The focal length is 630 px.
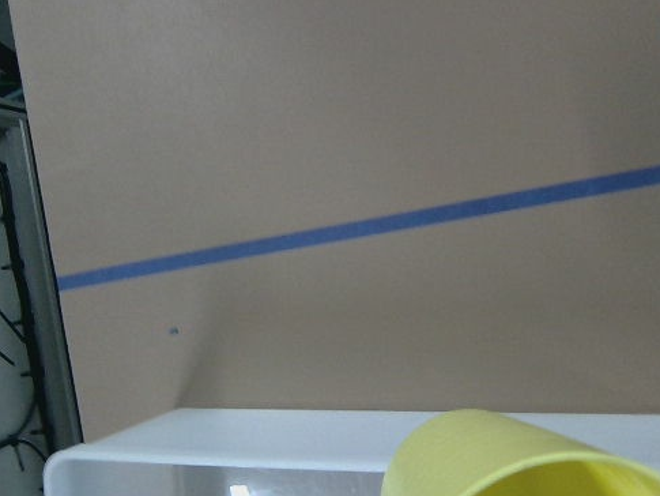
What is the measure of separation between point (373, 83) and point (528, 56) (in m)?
0.087

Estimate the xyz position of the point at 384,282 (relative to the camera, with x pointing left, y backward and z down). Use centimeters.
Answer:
(-3.2, -36.9, 2.0)

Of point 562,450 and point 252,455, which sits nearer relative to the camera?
point 562,450

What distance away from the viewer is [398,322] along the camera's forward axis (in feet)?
1.208

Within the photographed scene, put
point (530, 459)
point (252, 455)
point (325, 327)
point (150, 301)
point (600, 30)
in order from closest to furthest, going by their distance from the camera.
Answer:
point (530, 459), point (252, 455), point (600, 30), point (325, 327), point (150, 301)

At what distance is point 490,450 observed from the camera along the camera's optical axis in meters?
0.176

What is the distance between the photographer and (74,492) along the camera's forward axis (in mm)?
318

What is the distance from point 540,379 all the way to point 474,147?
13.4 cm

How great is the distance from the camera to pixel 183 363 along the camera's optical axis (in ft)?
1.334

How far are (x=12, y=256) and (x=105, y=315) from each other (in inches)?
39.95

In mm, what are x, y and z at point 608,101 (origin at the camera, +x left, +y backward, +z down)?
(-149, -332, -78)

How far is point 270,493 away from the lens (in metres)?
0.393

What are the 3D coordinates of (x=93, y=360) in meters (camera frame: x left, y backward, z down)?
(0.156, -0.424, 0.074)

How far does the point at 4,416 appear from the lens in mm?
1335

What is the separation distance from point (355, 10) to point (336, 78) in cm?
4.0

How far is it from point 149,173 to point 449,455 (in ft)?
0.958

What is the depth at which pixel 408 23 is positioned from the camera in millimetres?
359

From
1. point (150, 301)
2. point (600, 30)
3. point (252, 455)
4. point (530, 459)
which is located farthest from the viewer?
point (150, 301)

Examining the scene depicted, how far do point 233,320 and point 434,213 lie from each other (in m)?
0.141

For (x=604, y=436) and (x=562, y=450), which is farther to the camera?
(x=604, y=436)

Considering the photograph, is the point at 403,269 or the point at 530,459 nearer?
the point at 530,459

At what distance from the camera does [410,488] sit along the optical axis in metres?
0.177

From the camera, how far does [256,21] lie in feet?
1.258
